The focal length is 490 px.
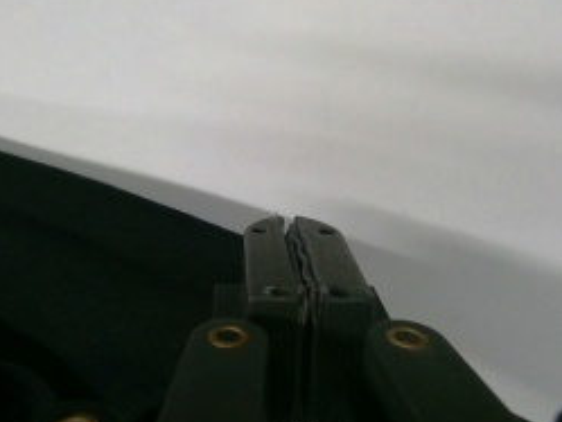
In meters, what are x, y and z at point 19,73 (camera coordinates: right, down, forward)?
(-0.121, -0.064, 0.218)

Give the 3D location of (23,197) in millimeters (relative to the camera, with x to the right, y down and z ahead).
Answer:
(-97, -5, 177)

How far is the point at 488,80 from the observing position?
0.155m

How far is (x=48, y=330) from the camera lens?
153 millimetres

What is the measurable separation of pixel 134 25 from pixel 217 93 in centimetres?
6.0

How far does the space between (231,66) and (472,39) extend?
3.25 inches

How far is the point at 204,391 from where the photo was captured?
0.194 feet

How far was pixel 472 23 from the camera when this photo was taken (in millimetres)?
165

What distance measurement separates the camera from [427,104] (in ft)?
0.517

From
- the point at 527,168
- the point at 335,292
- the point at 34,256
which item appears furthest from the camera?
the point at 34,256

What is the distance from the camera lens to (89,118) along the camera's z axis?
195 millimetres

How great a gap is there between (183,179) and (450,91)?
0.091 m

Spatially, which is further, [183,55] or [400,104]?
[183,55]

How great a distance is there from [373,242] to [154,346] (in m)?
0.069

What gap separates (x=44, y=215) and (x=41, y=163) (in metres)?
0.027

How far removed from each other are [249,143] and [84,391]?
3.69 inches

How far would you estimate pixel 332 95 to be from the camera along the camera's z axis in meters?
0.168

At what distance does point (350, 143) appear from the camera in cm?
15.9

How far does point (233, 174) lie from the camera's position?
0.166 m

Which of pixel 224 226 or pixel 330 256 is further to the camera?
pixel 224 226

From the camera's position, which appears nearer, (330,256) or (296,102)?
(330,256)

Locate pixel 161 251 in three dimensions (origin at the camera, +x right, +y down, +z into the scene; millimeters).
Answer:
(-38, 13, 153)

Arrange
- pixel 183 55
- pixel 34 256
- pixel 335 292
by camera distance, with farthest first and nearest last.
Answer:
pixel 183 55
pixel 34 256
pixel 335 292
